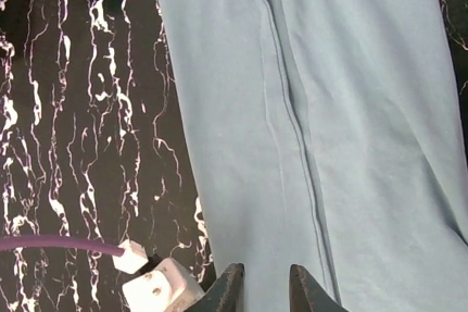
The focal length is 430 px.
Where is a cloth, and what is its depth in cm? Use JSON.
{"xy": [313, 63], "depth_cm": 35.3}
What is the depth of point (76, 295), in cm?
52.6
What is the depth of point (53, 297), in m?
0.545
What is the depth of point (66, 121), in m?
0.498
